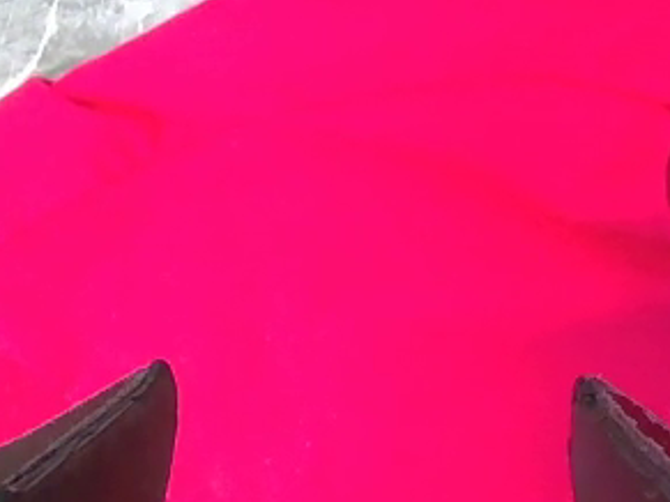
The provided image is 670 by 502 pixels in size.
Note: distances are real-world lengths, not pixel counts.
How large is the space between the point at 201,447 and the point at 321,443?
36 millimetres

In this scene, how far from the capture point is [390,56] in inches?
9.39

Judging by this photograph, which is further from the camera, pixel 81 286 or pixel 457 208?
pixel 81 286

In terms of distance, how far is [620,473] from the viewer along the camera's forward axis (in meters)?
0.112

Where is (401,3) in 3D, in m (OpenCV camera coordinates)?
(0.018, -0.064, 0.236)

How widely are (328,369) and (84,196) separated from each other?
83mm

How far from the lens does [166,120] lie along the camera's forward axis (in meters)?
0.251

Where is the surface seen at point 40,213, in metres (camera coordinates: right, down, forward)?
(-0.083, -0.011, 0.263)

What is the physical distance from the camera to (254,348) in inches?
10.07

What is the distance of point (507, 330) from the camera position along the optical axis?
0.795ft

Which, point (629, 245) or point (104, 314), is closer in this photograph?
point (629, 245)

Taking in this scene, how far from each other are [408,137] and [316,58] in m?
0.032

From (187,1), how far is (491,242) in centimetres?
10.9

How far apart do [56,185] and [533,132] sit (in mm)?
132

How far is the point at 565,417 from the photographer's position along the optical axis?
0.243 meters

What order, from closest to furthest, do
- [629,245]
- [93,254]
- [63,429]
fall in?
1. [63,429]
2. [629,245]
3. [93,254]

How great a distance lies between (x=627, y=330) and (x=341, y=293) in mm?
78

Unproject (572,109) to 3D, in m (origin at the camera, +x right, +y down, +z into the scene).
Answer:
(0.062, -0.037, 0.231)

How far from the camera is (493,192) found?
237 mm

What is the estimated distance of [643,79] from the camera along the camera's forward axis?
8.94 inches

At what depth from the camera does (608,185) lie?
232mm

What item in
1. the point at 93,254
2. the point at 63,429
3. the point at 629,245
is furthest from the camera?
the point at 93,254
